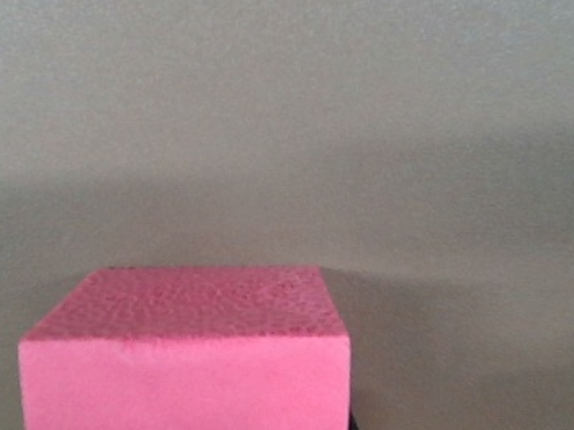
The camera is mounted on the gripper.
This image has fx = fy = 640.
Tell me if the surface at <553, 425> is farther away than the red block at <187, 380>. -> yes
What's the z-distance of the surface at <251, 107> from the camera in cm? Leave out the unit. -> 16.4
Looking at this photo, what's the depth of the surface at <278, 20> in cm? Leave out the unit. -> 15.9
